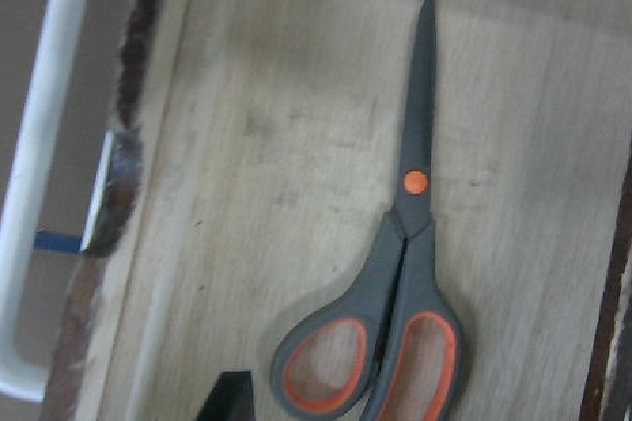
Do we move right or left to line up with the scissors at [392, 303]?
left
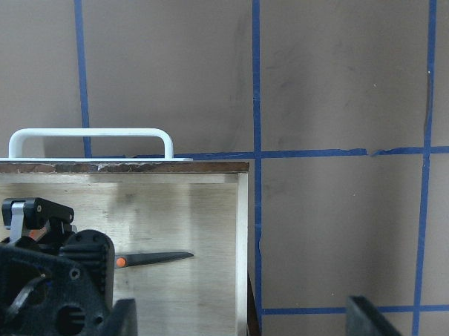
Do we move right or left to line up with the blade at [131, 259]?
left
